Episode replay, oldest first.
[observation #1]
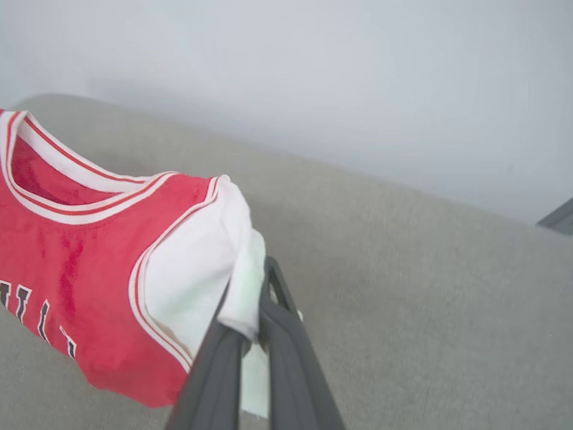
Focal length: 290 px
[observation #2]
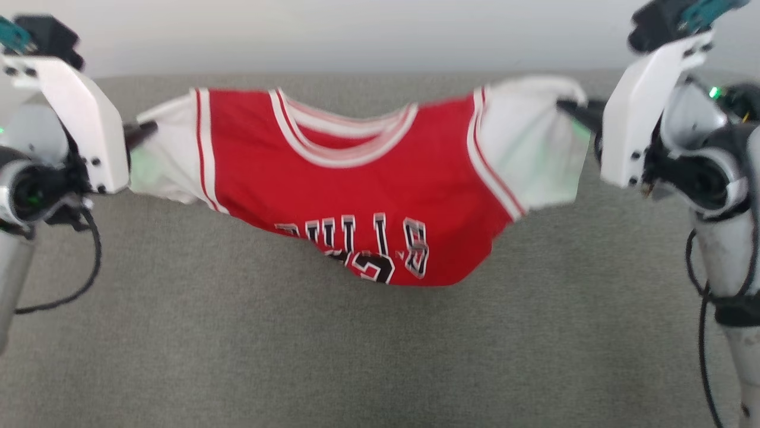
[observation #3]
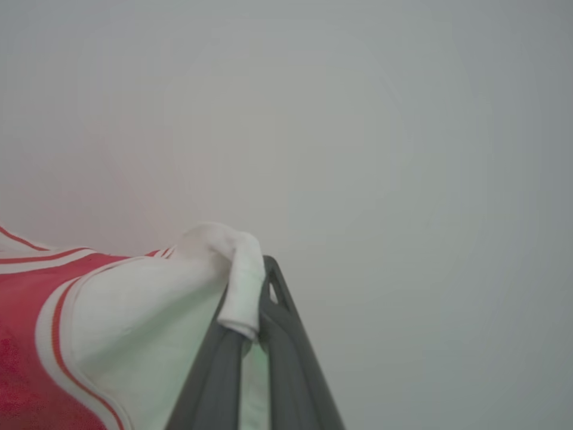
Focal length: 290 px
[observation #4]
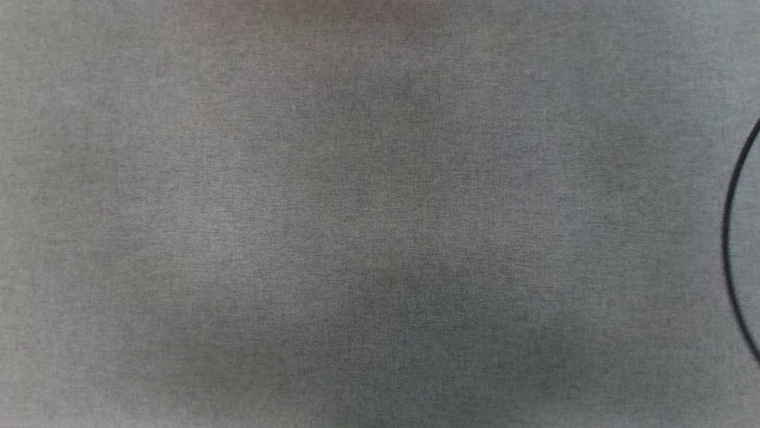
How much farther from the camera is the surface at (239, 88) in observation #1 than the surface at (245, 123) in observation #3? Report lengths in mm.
196 millimeters

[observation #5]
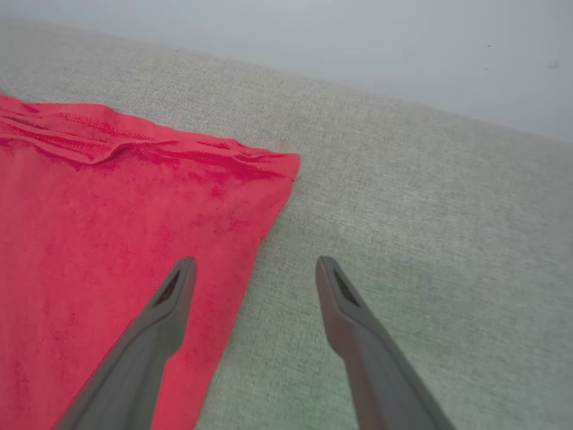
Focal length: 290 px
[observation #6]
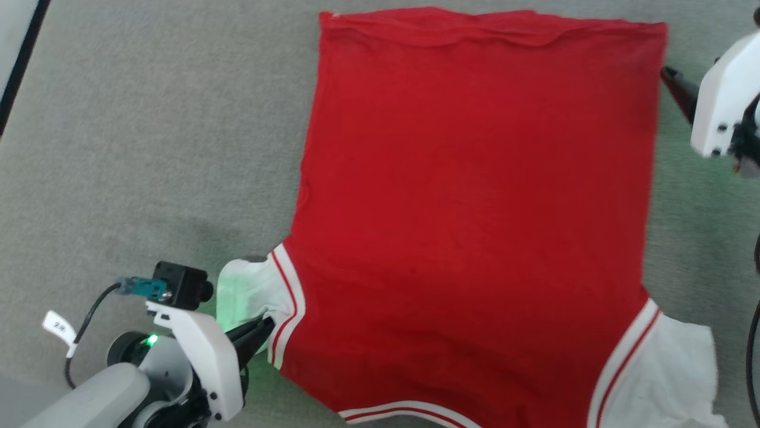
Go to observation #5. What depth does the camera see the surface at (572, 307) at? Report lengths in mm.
200 millimeters

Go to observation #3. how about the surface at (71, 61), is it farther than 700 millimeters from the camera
No

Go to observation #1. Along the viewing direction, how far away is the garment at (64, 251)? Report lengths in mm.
194 millimeters

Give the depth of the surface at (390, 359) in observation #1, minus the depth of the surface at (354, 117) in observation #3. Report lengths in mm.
-44 millimeters

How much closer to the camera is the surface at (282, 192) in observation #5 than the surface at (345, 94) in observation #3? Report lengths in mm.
122 millimeters

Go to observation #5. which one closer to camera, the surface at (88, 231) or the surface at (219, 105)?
The surface at (88, 231)

